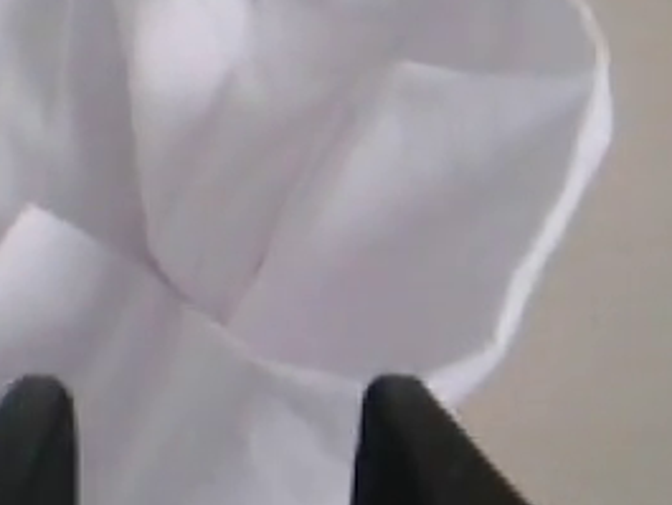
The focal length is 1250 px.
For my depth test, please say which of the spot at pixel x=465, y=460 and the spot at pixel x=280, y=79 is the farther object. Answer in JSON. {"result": "spot at pixel x=280, y=79"}
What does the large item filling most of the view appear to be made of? Thin fabric
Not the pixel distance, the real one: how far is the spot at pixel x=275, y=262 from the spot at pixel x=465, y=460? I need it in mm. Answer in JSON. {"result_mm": 114}
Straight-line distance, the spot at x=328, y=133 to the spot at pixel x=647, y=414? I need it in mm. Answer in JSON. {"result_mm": 69}
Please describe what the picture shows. The picture shows a close view of loosely folded white material resting on a plain beige surface, with the dark tips of a gripper at the bottom edge.
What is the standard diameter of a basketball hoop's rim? 18 inches (about 46 cm)
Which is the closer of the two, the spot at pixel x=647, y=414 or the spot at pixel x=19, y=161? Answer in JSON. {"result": "spot at pixel x=647, y=414"}
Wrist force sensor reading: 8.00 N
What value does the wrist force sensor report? The wrist force sensor reports 8.00 N.
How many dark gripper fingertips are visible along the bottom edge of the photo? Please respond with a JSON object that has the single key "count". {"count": 2}
